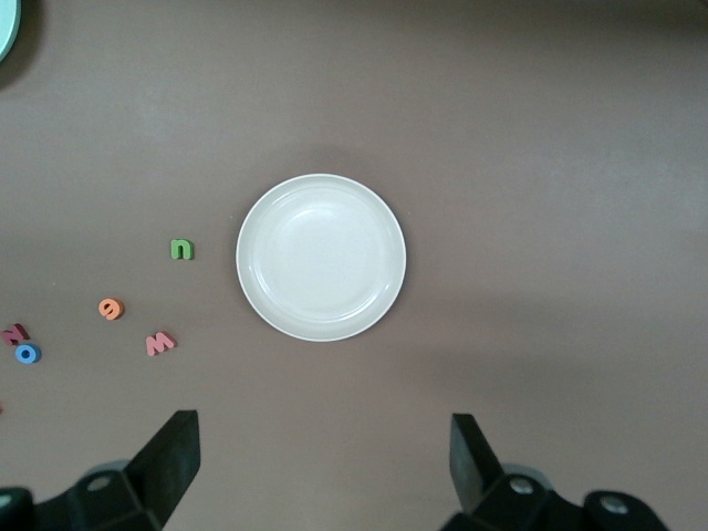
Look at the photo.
Determine whether the surface at (142, 445) is positioned at a distance of less than 80 cm from the camera. Answer: yes
I'd like the distance from the camera to the surface at (553, 127). Answer: about 50.2 cm
Find the distance between the surface at (44, 333) and the camera. Answer: about 54.0 cm
At what distance from the camera does the surface at (582, 225) appear? Answer: about 52.0 cm
i need the depth for the surface at (430, 323) Answer: about 53.8 cm
what depth is the surface at (169, 195) at Answer: about 51.3 cm
